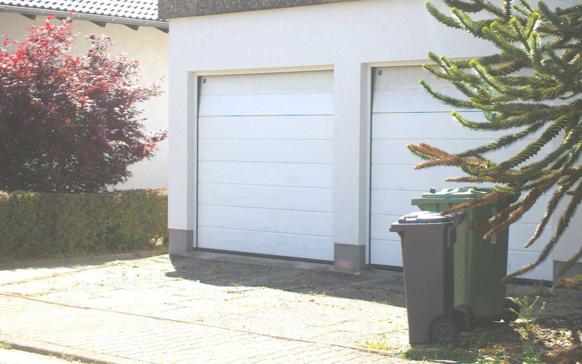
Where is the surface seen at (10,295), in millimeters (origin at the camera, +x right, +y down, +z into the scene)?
(-2748, 1098, 11776)

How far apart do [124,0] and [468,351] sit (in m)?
13.9

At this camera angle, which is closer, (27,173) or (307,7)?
(307,7)

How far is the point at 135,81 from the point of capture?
21.6m

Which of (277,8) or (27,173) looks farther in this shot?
(27,173)

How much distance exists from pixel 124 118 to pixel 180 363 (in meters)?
10.0

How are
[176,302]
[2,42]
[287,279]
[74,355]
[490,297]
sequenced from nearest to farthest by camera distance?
[74,355] < [490,297] < [176,302] < [287,279] < [2,42]

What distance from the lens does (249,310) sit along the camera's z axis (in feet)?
34.7

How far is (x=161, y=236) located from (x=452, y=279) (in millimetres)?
9328

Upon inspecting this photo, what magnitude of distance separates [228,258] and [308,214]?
1.31m

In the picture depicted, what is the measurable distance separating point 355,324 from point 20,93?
9.15 metres

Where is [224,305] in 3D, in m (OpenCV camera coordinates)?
(-0.60, 1.10, 10.75)

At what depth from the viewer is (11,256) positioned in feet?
50.7

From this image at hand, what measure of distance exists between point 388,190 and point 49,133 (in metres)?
6.13

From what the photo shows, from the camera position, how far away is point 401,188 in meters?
12.3

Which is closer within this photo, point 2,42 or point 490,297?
point 490,297

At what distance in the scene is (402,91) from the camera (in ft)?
40.6

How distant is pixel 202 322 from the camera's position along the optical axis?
397 inches

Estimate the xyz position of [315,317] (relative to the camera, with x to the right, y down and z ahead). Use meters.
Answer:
(0.20, 1.12, 10.02)

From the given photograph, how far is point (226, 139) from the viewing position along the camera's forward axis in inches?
558

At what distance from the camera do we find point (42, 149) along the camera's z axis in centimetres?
1714

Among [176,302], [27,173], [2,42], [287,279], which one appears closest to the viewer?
[176,302]

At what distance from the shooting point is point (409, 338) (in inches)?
359
